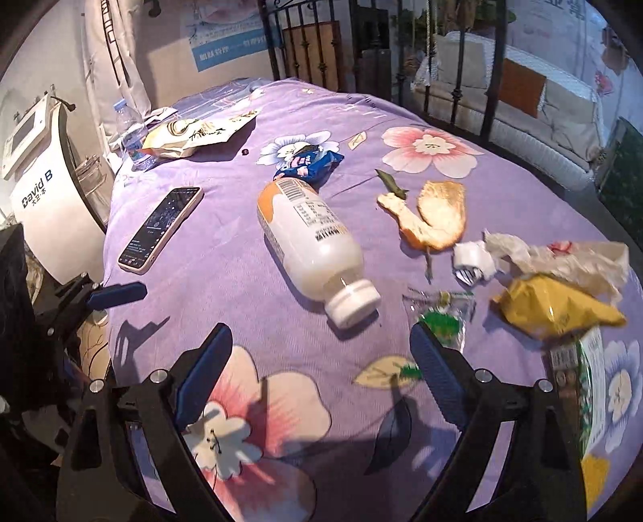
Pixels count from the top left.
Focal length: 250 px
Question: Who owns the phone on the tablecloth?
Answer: Can't tell from the photo.

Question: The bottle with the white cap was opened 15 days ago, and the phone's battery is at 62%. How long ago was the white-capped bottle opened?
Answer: It was opened 15 days ago.

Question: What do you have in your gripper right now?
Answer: Nothing; it's empty.

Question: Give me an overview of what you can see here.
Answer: A surface covered with a purple floral cloth is scattered with a phone, a white-capped bottle lying on its side, pieces of orange-coloured peel and several crumpled wrappers. Behind it are black metal railings and a pale sofa with cushions. A white appliance stands on the left.

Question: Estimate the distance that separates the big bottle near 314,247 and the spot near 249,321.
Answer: 89 mm.

